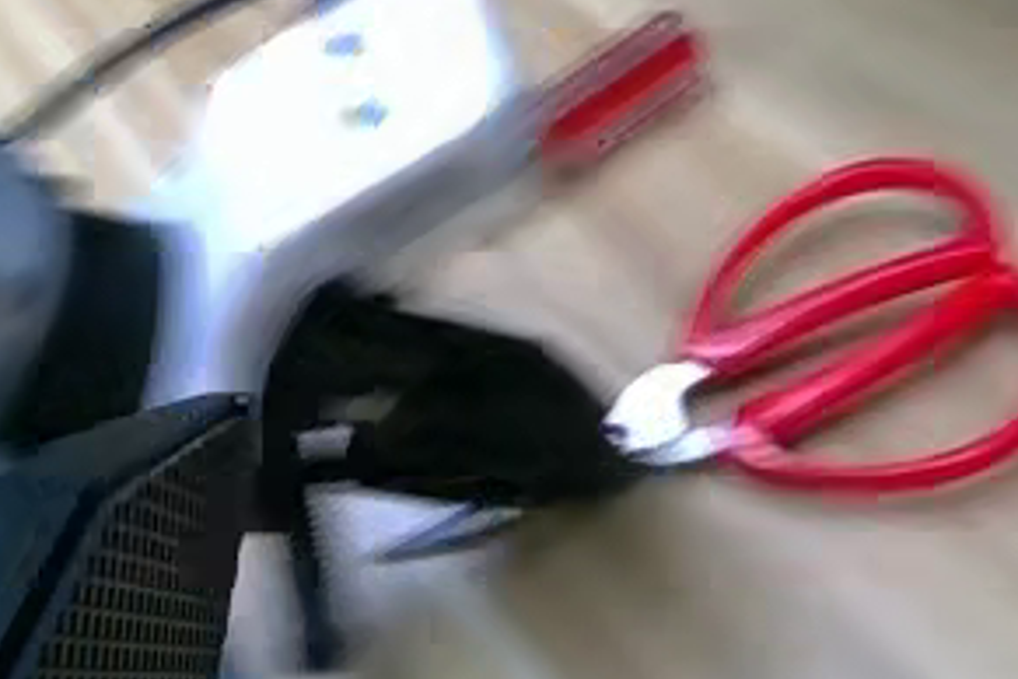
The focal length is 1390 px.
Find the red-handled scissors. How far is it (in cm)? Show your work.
Position in the image: (974, 288)
Opposite edges: (690, 464), (1006, 257)
Size in pixels = √((1006 - 690)² + (464 - 257)²) = 378 px
Actual size ≈ 8.8 cm
Distance = focal length × actual size / size in pixels = 1390 × 8.8 / 378 = 32.4 cm
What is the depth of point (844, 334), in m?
0.33
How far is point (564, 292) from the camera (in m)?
0.36
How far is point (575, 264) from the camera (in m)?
0.37
